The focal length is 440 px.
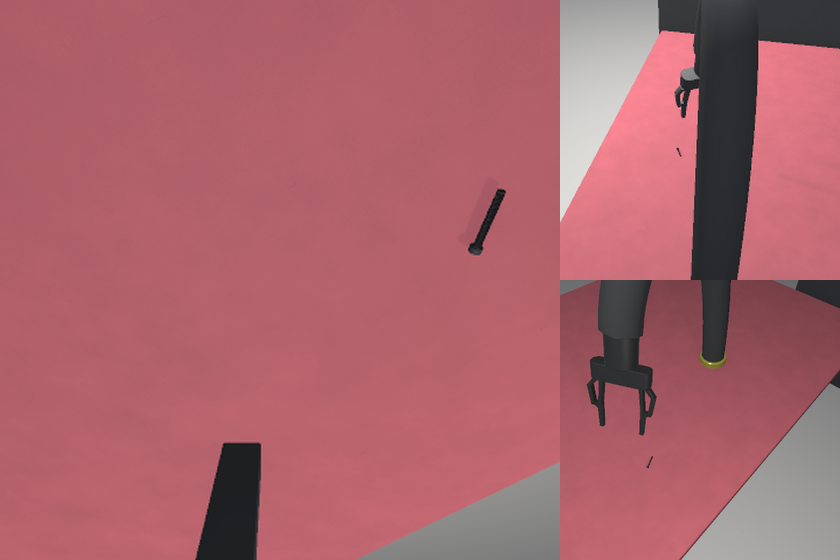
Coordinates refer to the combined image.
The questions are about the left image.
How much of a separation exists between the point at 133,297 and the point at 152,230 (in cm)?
4.9

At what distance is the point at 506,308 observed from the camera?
0.23 meters

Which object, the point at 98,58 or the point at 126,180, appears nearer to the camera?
the point at 98,58

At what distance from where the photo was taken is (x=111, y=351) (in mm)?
274

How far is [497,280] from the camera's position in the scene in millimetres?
221

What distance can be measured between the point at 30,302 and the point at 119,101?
137mm

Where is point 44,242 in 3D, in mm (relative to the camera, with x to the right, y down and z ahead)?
(-119, -19, 222)

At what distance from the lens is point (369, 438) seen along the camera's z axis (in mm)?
319

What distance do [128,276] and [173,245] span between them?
0.03 meters

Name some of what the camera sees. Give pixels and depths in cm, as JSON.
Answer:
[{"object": "bolt", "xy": [488, 221], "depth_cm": 19.5}]

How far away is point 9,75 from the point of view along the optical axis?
0.562 ft

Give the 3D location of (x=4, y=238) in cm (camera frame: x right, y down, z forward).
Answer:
(-13.9, -2.1, 22.2)

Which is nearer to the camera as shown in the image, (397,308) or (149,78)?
(149,78)

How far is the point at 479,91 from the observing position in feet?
0.54

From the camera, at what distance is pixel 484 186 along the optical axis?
0.619ft

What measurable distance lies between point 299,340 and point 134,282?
99 mm

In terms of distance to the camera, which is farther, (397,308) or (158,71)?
(397,308)

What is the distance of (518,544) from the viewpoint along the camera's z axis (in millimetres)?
1902
